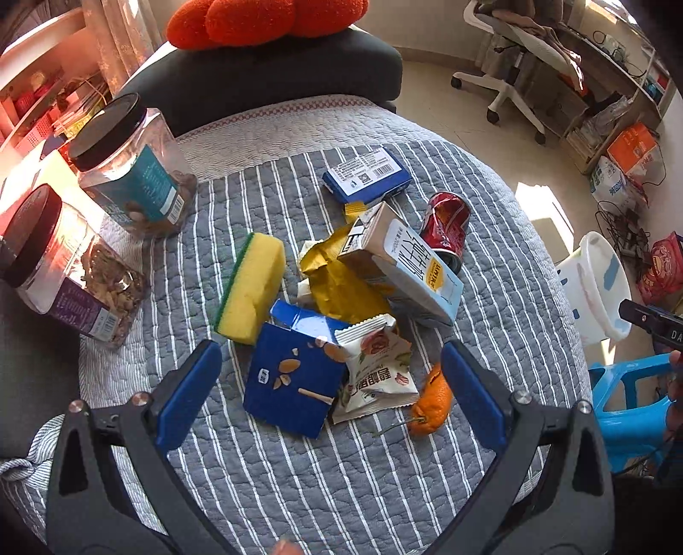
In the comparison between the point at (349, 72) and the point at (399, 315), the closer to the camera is the point at (399, 315).
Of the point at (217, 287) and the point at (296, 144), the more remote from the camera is the point at (296, 144).
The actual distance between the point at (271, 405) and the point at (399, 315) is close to 5.7 inches.
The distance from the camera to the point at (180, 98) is 12.6 inches.
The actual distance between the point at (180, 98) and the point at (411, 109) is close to 34.1 inches.
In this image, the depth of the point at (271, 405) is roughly 7.5 inches.
